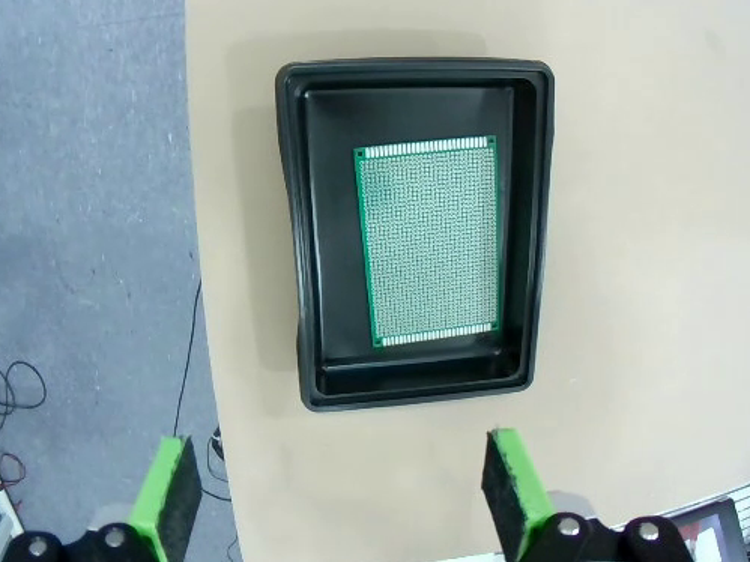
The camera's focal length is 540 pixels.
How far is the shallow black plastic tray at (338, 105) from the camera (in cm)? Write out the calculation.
Physical size ≈ 13.3 cm
Edge pixels: (293, 236), (545, 226)
Apparent size = sqrt((545 - 293)^2 + (236 - 226)^2) = 252 px
Distance from the camera = focal length * physical size / apparent size = 540 * 13.3 / 252 = 28.5 cm
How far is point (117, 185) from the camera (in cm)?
112.1
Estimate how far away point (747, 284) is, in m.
0.341
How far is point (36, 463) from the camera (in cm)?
137.2
